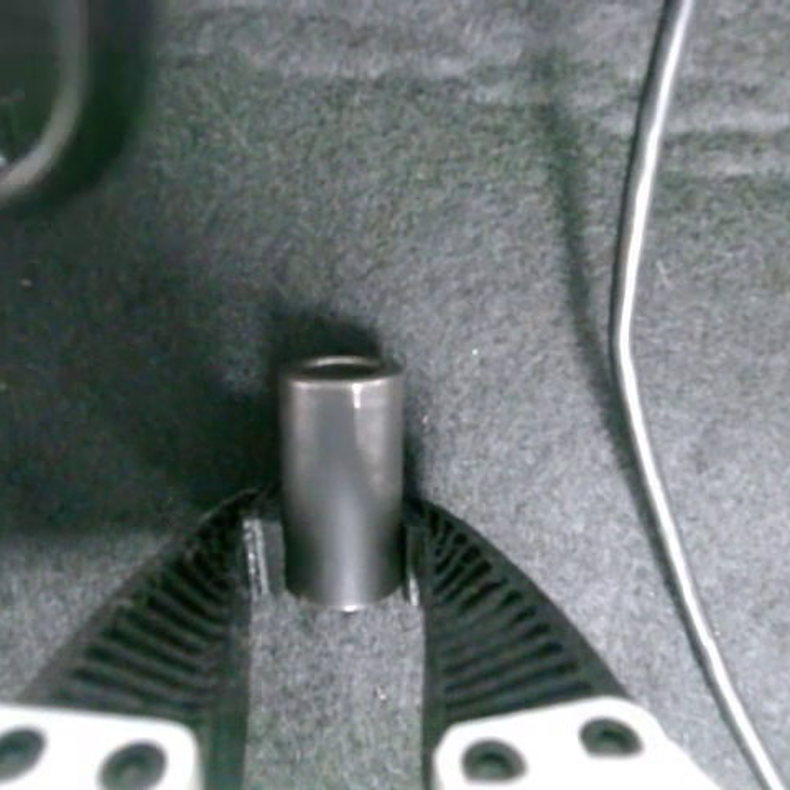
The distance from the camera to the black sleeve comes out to 0.107 m.
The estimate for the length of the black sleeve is 0.038 m.
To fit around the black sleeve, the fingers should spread 0.019 m.
